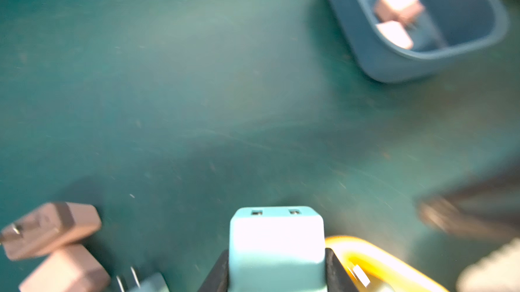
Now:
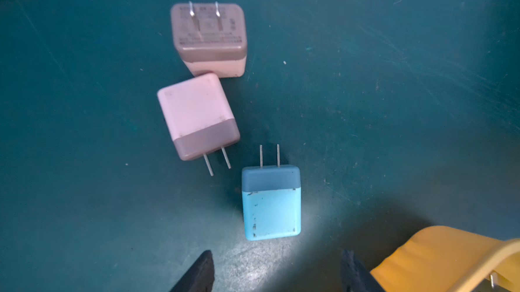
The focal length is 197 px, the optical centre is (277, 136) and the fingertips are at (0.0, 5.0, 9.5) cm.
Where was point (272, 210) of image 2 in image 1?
out of view
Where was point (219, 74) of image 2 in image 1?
[68, 244]
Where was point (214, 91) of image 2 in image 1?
[60, 264]
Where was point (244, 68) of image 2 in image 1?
[95, 223]
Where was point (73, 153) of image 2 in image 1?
out of view
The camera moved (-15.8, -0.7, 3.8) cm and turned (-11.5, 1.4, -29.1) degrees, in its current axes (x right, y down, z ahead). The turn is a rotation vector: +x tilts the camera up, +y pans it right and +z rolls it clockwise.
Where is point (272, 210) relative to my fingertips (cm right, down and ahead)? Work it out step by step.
Match in image 1: out of view, so can't triangulate
Depth ≈ 13.0 cm
Right of the camera ≈ -0.3 cm
Down from the camera ≈ 4.6 cm
Offset = (right, down, depth) - fingertips = (-0.3, 4.6, 13.0) - (0.0, 5.0, 9.5) = (-0.3, -0.4, 3.5) cm
Between the fingers? no
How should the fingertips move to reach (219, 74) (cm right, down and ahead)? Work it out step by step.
Match in image 1: (68, 244)
Lens distortion: small
With the camera's turn undone = (68, 244) rotated by (11.5, -1.4, 29.1) degrees = (48, 89)
Parallax in x = 48 - 219 = -171 px
Pixels from centre = 48 - 277 = -229 px
Depth = (focal length · move right - pixels from centre · move ahead) / parallax = (197 · (-15.8) - (-229) · 3.8) / (-171) = (-3112.6 - (-870.2)) / (-171) = -2242.4 / (-171) = 13.1 cm
Right of the camera ≈ -3.9 cm
Down from the camera ≈ -3.9 cm
Offset = (right, down, depth) - fingertips = (-3.9, -3.9, 13.1) - (0.0, 5.0, 9.5) = (-3.9, -8.9, 3.6) cm
Between the fingers? no
